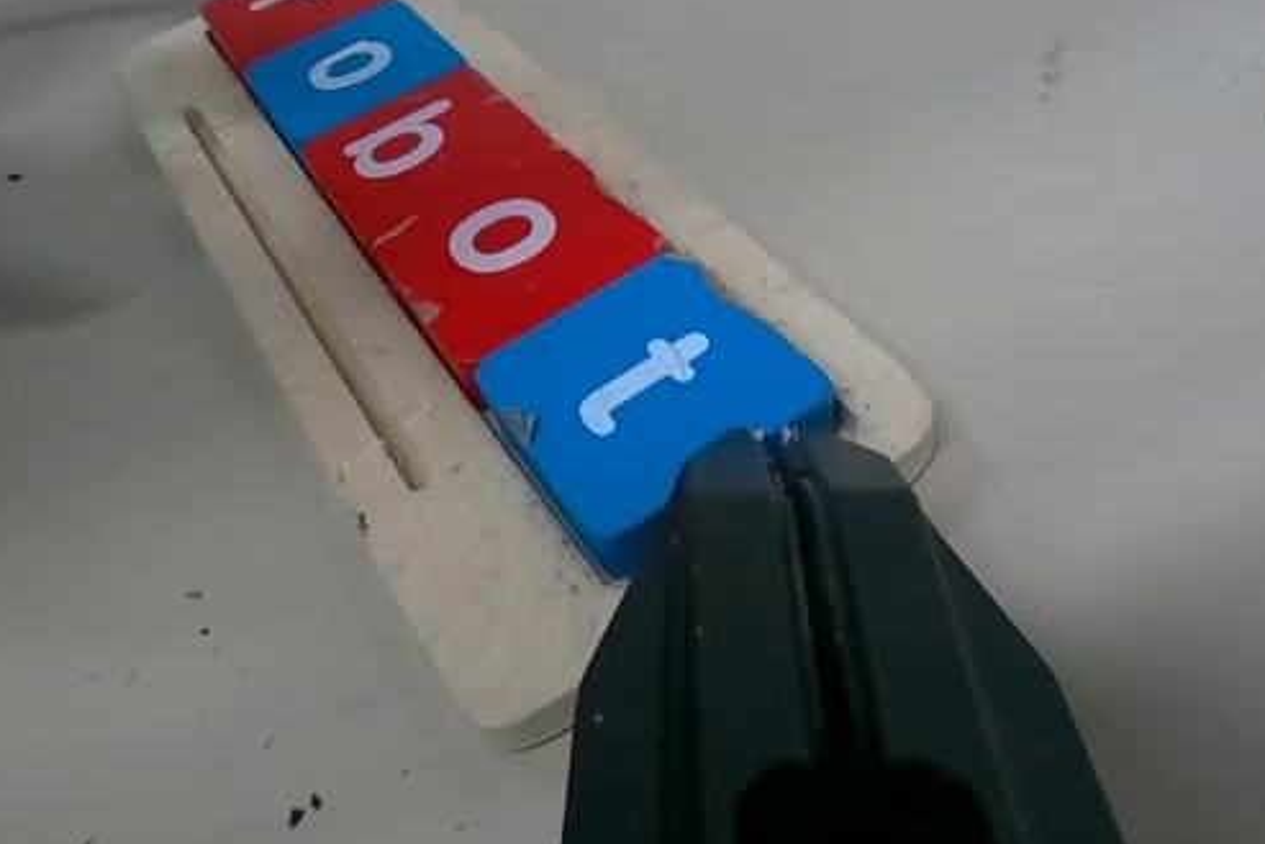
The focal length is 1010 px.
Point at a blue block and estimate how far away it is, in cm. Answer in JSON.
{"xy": [642, 373], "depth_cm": 11.6}
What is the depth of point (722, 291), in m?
0.128
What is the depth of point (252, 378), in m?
0.135
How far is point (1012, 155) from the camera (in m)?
0.136
